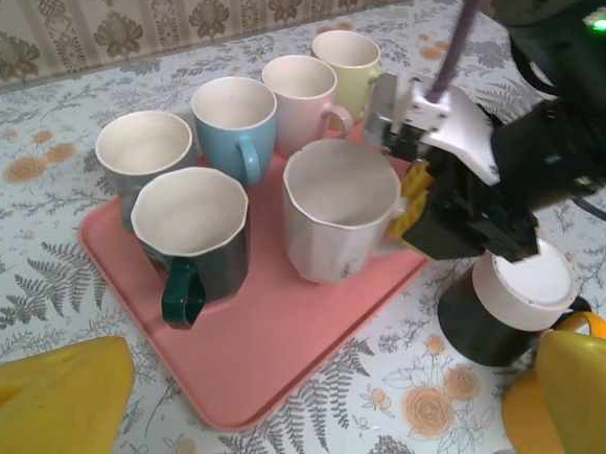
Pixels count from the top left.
Input: Which of the gripper's sides, right or left, faces away from the handle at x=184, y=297 from the wrist camera's view?
A. left
B. right
Output: B.
Input: Drag the handle horizontally toward the nearest side edge of the frame. Which of its sides is at the back, right or left?
A. right
B. left
Output: A.
